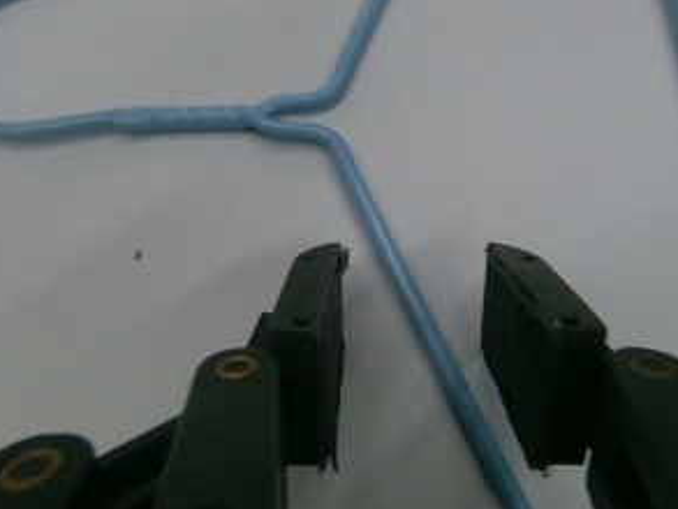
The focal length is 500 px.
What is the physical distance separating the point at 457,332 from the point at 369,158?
0.047m

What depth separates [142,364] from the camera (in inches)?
4.21

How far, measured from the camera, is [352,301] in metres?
0.112

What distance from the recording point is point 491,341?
3.34 inches

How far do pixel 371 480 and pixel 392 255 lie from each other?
48 millimetres

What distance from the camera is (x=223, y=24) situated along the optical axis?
134 millimetres

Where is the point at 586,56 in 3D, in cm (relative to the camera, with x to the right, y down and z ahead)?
(6.8, -5.4, 13.3)

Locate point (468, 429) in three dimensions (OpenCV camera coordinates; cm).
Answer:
(2.7, 3.6, 10.3)

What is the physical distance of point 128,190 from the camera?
11.9 cm

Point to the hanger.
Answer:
[399,267]

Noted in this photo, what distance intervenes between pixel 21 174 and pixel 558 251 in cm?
12.8

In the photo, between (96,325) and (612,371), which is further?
(96,325)

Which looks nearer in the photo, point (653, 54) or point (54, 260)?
point (54, 260)

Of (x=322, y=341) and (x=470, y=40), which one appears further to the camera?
(x=470, y=40)

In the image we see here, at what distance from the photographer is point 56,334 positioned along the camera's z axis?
109 mm

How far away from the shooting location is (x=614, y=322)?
0.111 metres

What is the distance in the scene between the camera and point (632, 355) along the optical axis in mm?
65
